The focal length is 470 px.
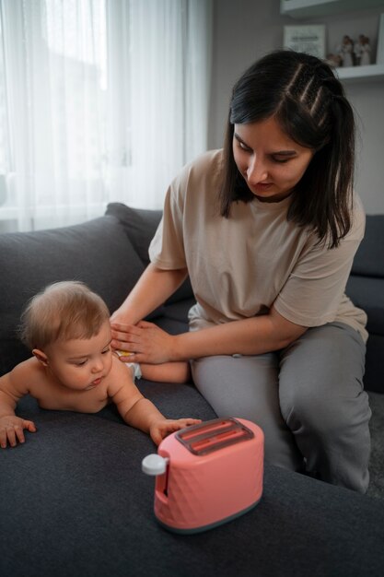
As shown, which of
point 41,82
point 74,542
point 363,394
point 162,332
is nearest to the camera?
point 74,542

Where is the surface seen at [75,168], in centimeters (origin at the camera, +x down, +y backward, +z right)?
(-53, -209, -52)

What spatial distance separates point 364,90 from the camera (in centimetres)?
281

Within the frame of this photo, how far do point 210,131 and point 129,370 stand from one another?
8.12ft

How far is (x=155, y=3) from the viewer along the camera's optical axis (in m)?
2.46

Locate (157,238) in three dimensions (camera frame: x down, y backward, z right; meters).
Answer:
(-0.15, -1.42, -0.11)

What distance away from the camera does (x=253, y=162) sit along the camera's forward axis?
1006 mm

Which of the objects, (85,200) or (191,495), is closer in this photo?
(191,495)

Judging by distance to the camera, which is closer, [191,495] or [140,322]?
[191,495]

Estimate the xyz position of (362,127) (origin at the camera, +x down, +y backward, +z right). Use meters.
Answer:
(-0.91, -2.68, 0.97)

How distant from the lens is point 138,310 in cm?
136

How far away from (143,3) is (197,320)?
5.96 feet

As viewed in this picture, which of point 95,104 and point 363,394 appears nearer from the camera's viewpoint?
point 363,394

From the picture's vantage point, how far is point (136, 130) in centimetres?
245

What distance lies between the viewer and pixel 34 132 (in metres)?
1.87

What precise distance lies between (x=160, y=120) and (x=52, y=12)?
842 millimetres

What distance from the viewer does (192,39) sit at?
112 inches

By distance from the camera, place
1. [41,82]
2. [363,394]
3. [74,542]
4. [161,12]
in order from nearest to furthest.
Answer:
[74,542] → [363,394] → [41,82] → [161,12]

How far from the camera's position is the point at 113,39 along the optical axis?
221cm

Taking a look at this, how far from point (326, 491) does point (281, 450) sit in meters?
0.24

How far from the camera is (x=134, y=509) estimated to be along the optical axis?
0.80 meters

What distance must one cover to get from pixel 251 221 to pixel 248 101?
1.14ft

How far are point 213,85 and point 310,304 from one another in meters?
2.54
